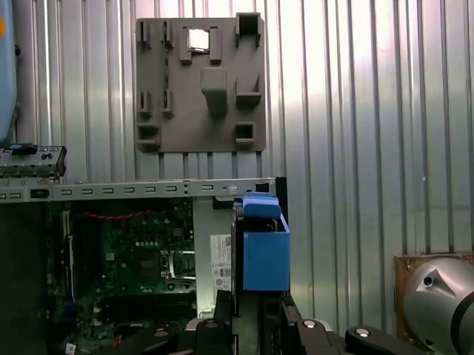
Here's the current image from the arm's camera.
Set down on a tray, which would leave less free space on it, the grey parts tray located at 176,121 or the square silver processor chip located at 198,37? the grey parts tray
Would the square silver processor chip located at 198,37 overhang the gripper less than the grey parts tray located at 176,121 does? yes
